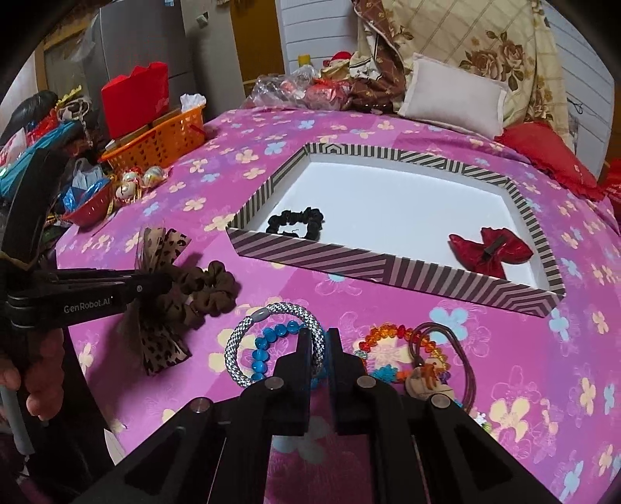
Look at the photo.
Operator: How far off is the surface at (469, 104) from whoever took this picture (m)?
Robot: Close to 0.56 m.
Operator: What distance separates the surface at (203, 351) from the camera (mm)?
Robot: I'd estimate 173 mm.
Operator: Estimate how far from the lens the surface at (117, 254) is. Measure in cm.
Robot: Approximately 28 cm.
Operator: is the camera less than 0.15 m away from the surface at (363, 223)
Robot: Nope.
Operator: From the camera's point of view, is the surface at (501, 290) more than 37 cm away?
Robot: Nope.
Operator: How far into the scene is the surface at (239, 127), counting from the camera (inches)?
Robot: About 24 in.
